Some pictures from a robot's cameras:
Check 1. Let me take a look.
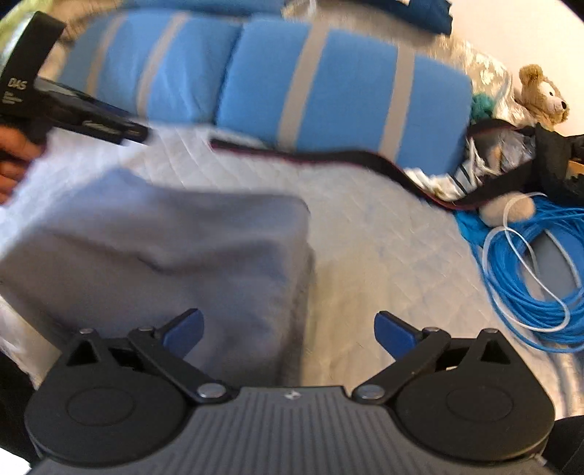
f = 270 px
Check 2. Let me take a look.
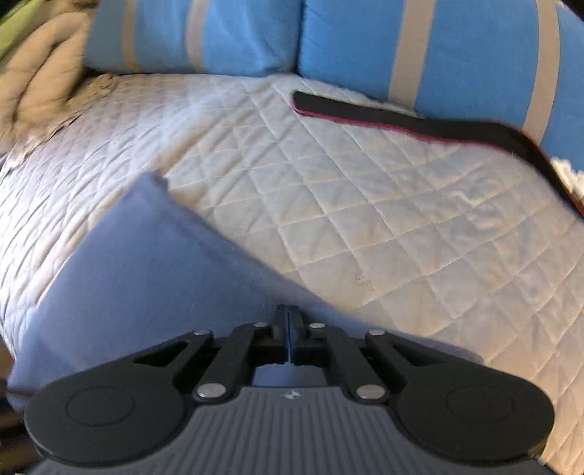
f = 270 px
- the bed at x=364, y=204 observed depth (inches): 9.8
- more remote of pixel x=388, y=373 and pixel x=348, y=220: pixel x=348, y=220
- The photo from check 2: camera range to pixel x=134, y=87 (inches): 17.9
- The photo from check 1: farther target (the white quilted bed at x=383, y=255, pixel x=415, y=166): pixel x=415, y=166
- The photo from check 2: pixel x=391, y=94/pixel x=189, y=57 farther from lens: pixel x=189, y=57
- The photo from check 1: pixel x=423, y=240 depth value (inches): 15.5
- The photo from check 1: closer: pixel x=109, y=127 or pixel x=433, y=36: pixel x=109, y=127
